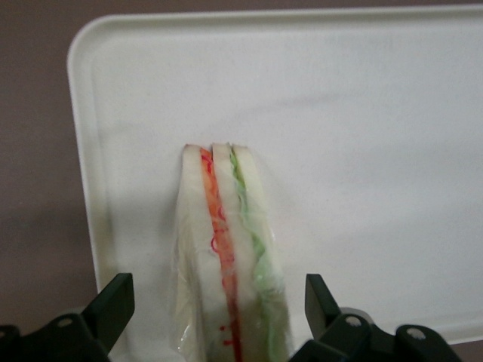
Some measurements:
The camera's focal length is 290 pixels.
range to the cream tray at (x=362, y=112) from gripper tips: 16 cm
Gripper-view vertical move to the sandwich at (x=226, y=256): up
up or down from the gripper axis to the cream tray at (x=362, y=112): up
